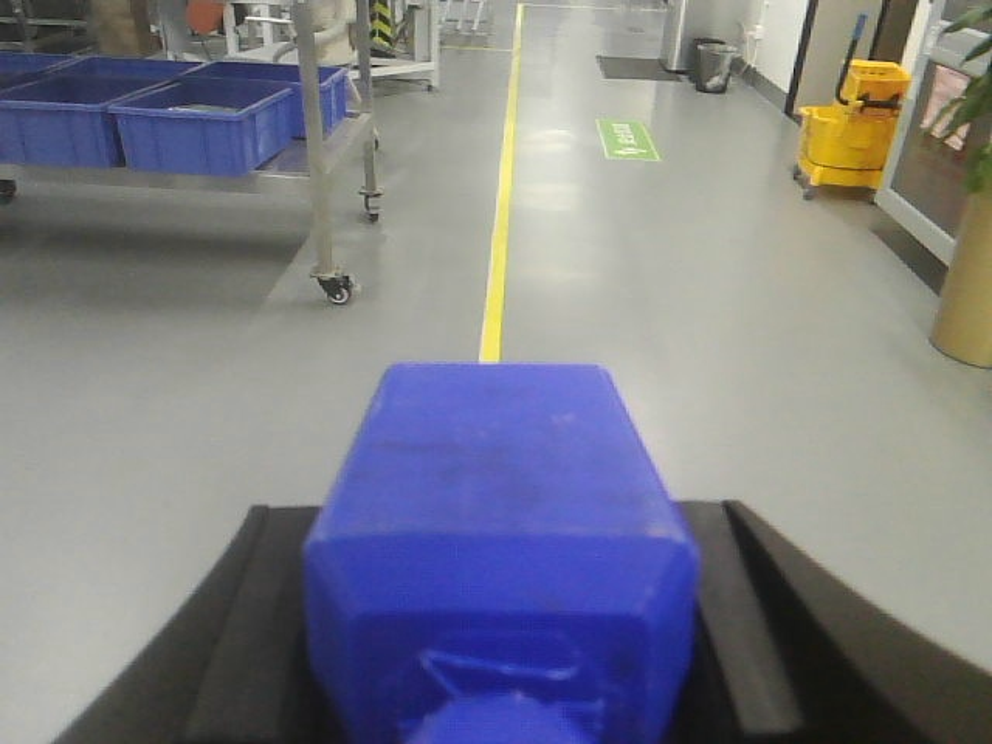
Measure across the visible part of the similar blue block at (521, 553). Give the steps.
Physical size ≈ 4.1 cm
Edge pixels: (304, 553), (696, 553)
Size in the image = 696 - 304 = 392 px
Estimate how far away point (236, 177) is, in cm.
205.1
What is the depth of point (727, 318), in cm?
228.1
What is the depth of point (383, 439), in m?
0.099
